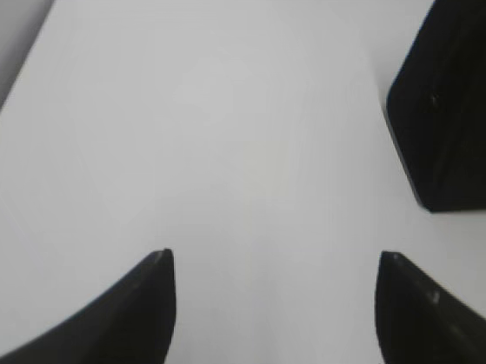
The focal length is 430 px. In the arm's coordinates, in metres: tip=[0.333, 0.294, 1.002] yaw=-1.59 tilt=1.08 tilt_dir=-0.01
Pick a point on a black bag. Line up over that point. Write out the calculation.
Black bag: at (476, 86)
Where the gripper would land: below the image
Offset right in the image ≈ 0.150 m
Offset up in the image ≈ 0.203 m
Image right, in the arm's axes = (cos(yaw), sin(yaw)) = (cos(-1.59), sin(-1.59)) = (-0.019, -1.000)
Image up, in the arm's axes = (-sin(yaw), cos(yaw)) = (1.000, -0.019)
Move = offset right × image right + offset up × image up = 0.150 × (-0.019, -1.000) + 0.203 × (1.000, -0.019) = (0.200, -0.154) m
Target = tip + move = (0.333, 0.294) + (0.200, -0.154) = (0.533, 0.140) m
Distance to move = √(0.200² + (-0.154)²) = 0.252 m
Lined up before the move (within 0.02 m)? 0.252 ≥ 0.02, so no
